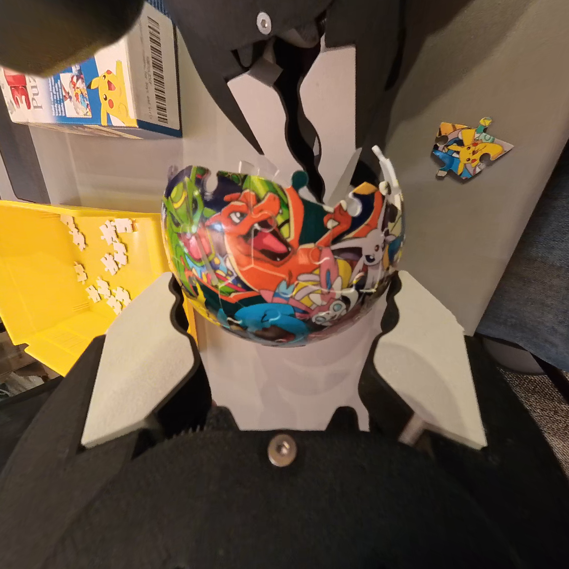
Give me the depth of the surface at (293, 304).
Somewhere near 8.5 centimeters.
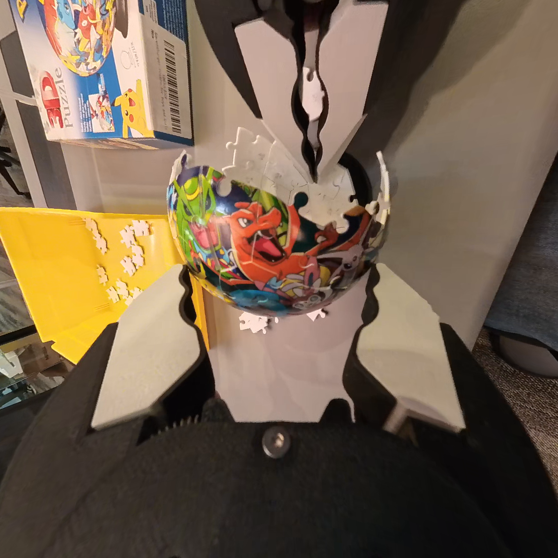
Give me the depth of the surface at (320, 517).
Somewhere near 4.0 centimeters.
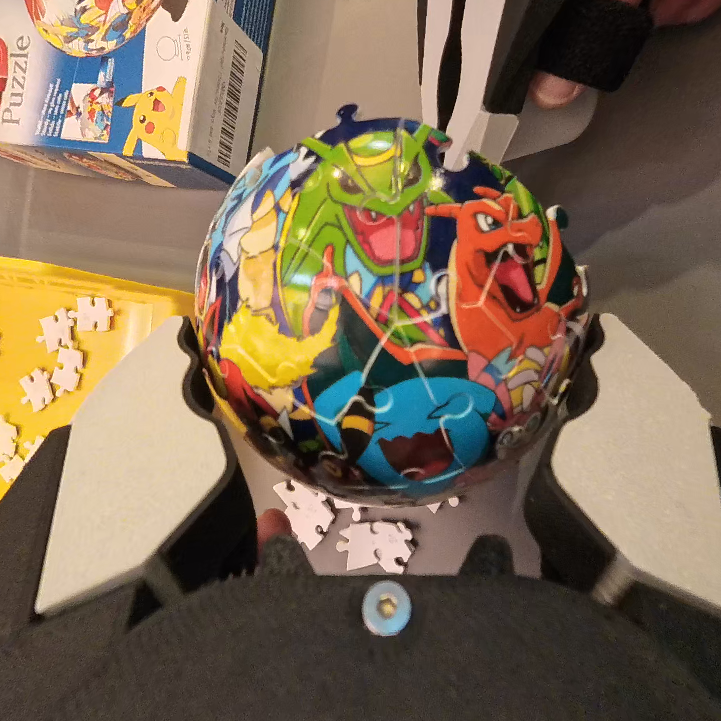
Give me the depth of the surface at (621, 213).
Somewhere near 17.3 centimeters.
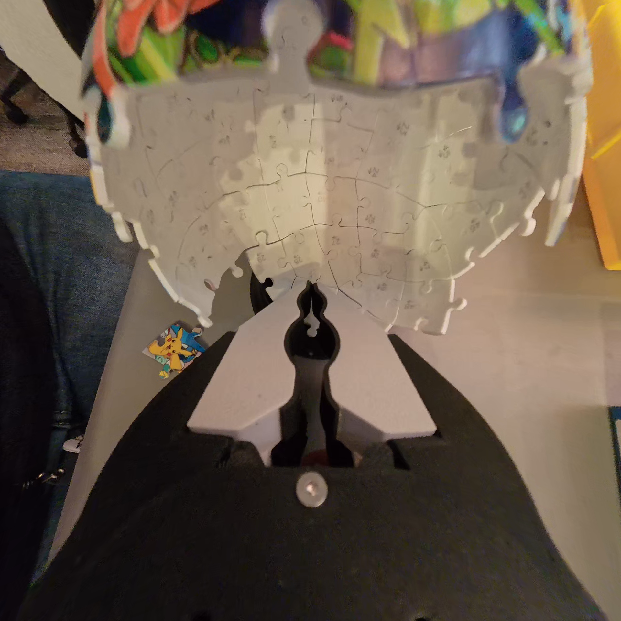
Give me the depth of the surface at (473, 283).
Somewhere near 15.6 centimeters.
